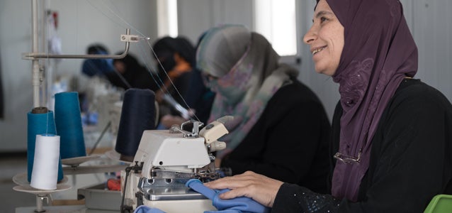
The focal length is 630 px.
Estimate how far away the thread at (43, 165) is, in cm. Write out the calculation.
Edges: (47, 135), (43, 190)
Real size ~ 17.2 cm
Size in the image = sqrt((47 - 43)**2 + (190 - 135)**2) = 55 px
Depth = focal length * real size / size in the image = 630 * 17.2 / 55 = 197.0 cm
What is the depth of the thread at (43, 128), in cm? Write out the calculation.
Edges: (29, 111), (30, 180)
Real size ~ 23.7 cm
Size in the image = sqrt((30 - 29)**2 + (180 - 111)**2) = 69 px
Depth = focal length * real size / size in the image = 630 * 23.7 / 69 = 216.4 cm
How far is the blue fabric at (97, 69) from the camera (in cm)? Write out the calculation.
Edges: (81, 68), (113, 68)
Real size ~ 35.0 cm
Size in the image = 113 - 81 = 32 px
Depth = focal length * real size / size in the image = 630 * 35.0 / 32 = 689.1 cm
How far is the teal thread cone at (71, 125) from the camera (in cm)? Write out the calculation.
Edges: (64, 92), (73, 157)
Real size ~ 26.1 cm
Size in the image = sqrt((73 - 64)**2 + (157 - 92)**2) = 66 px
Depth = focal length * real size / size in the image = 630 * 26.1 / 66 = 249.1 cm
